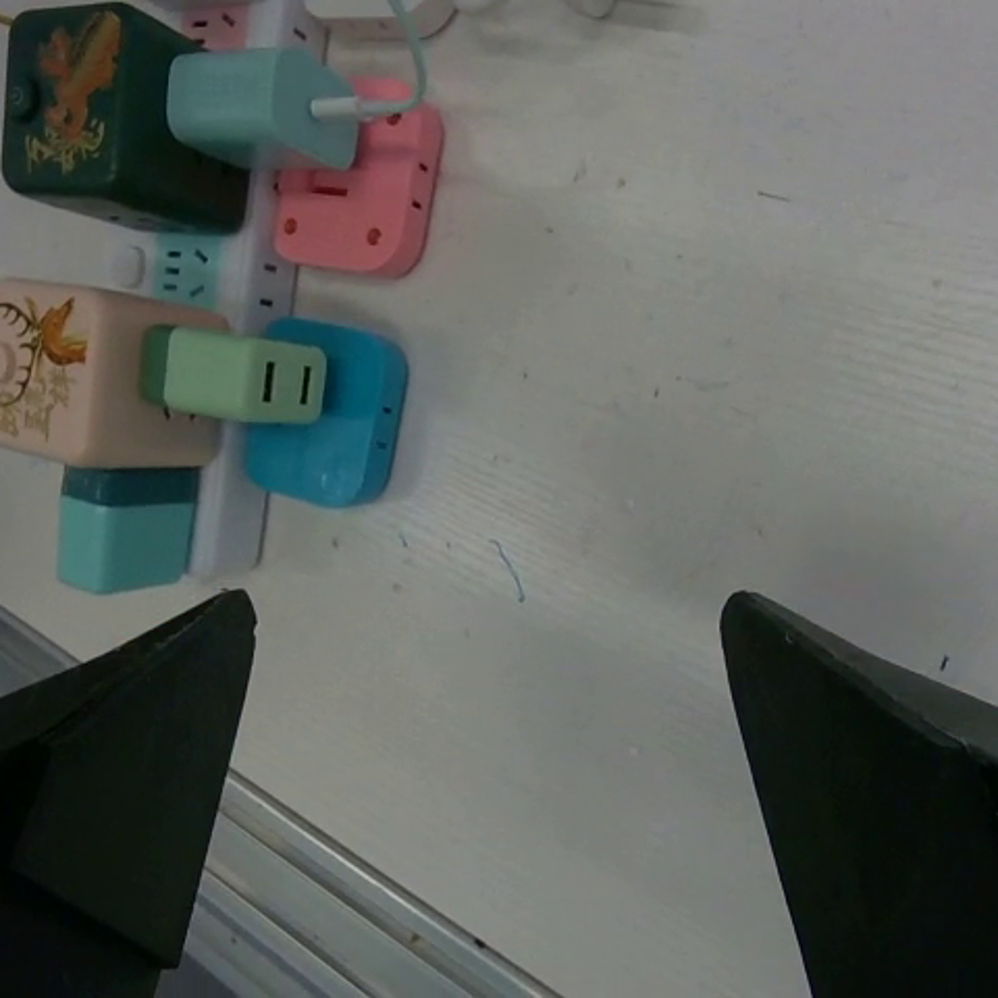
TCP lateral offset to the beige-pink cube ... Left 13cm.
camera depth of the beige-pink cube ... 25cm.
